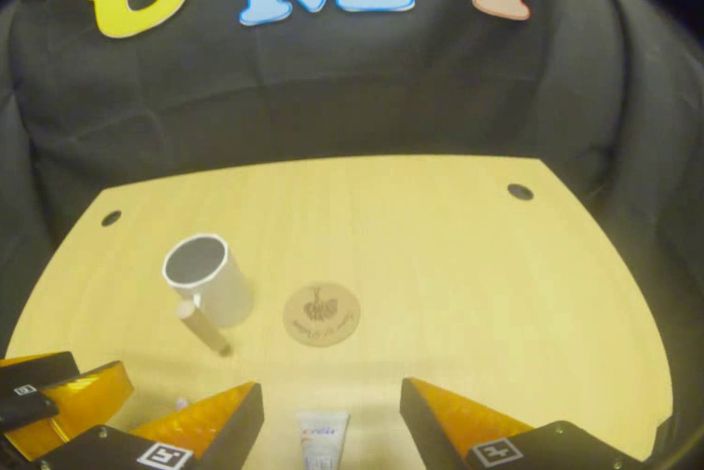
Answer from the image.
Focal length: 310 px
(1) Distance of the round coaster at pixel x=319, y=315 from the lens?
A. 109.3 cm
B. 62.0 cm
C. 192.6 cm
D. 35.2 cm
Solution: D
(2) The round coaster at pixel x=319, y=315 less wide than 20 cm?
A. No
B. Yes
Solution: B
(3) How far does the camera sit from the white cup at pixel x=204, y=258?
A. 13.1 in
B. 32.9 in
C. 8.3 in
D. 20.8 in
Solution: A
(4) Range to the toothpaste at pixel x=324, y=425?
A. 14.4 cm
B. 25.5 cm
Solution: B
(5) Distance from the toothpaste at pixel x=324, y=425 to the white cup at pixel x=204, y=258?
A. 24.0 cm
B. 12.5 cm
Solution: A
